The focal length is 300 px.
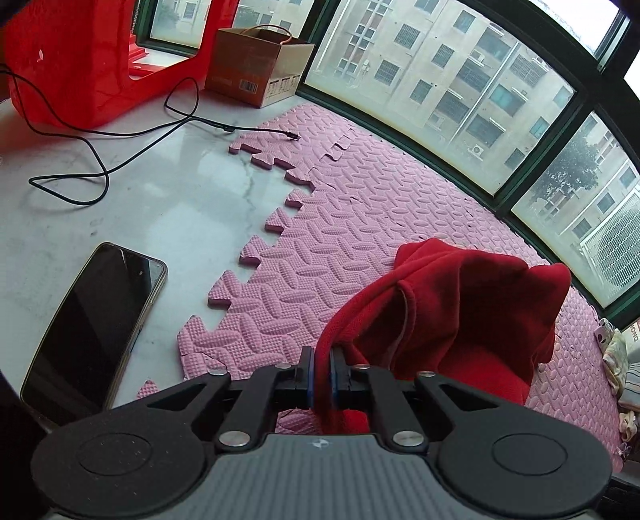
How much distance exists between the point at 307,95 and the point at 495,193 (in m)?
0.525

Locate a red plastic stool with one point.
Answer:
(88, 56)

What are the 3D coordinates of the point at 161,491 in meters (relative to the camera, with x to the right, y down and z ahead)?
(-0.030, 0.039, 0.039)

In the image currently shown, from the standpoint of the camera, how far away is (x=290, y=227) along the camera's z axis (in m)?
0.319

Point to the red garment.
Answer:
(460, 312)

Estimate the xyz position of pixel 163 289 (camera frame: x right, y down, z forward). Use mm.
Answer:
(-135, 7, 229)

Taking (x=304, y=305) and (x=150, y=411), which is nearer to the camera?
(x=150, y=411)

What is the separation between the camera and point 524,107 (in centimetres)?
47.0

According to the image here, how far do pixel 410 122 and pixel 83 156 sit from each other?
66.7 centimetres

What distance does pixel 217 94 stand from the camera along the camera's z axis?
49.1 centimetres

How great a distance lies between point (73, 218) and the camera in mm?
223

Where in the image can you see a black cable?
[131,135]

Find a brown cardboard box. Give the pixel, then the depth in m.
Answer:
(256, 68), 0.442 m

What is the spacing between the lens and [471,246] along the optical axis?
46.4 cm

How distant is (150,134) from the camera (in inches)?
13.67

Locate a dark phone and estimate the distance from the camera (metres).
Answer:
(96, 328), 0.176 metres

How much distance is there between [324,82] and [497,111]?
16.58 inches

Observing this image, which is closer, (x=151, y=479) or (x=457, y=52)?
(x=151, y=479)

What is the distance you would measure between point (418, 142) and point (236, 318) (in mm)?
631

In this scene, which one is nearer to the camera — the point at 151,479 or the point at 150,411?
the point at 151,479

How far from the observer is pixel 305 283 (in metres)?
0.280

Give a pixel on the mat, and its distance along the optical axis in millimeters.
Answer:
[340,224], 354 millimeters

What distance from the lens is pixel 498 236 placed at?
0.544 meters
